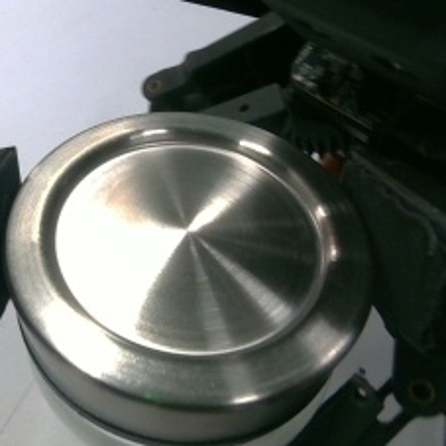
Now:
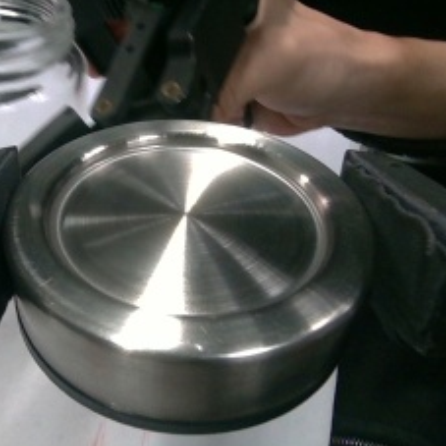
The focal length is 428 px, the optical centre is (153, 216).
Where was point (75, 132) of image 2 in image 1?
hidden
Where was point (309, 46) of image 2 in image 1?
out of view
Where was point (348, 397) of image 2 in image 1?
out of view
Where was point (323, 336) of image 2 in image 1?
on the gripper
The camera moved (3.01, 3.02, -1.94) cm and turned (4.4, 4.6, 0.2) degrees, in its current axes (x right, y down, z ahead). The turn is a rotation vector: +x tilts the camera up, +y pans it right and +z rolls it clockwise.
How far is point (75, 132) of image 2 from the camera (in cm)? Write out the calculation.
Same point in image 1: hidden, so can't triangulate
Estimated depth ≈ 13.6 cm
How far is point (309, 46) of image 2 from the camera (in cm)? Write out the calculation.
Same point in image 1: out of view, so can't triangulate
Estimated depth ≈ 17.6 cm
